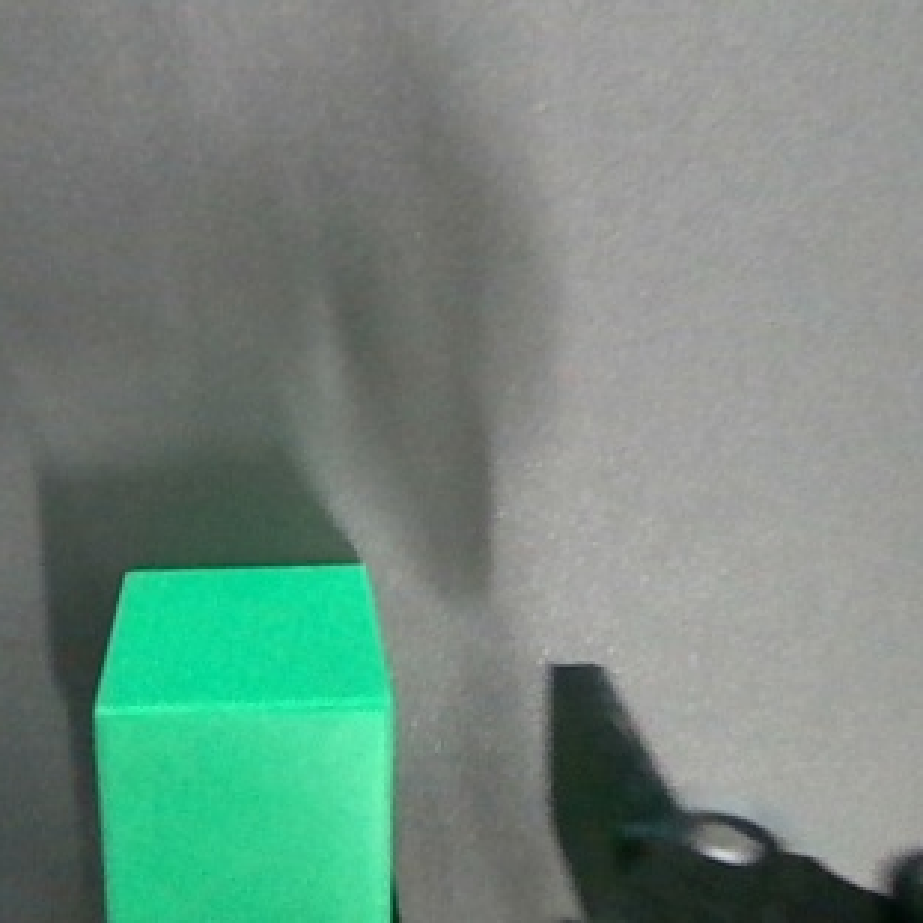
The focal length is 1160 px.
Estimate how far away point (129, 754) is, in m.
0.132
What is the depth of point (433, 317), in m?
0.162
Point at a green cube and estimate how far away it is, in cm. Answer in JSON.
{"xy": [242, 707], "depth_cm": 13.2}
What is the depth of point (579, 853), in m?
0.118
